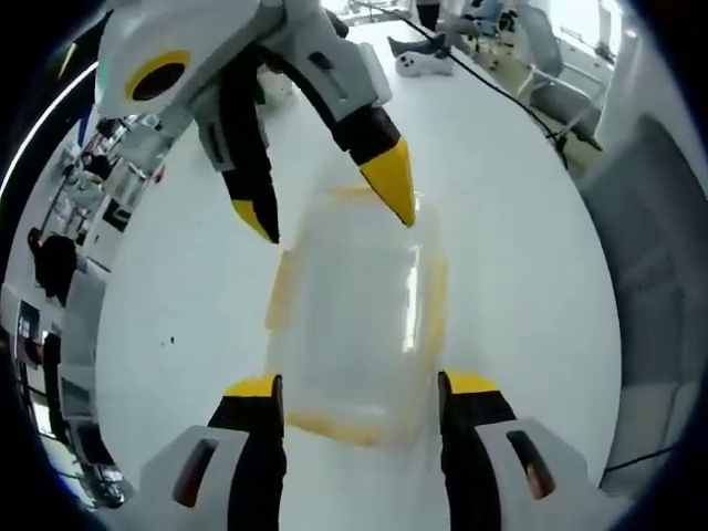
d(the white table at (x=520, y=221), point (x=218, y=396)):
39.5 cm
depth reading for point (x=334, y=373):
19.5 cm
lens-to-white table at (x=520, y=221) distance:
20.8 cm
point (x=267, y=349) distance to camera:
22.0 cm
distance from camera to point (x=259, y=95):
40.2 cm
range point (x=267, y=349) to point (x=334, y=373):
7.8 cm
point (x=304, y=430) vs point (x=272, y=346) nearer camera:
point (x=304, y=430)
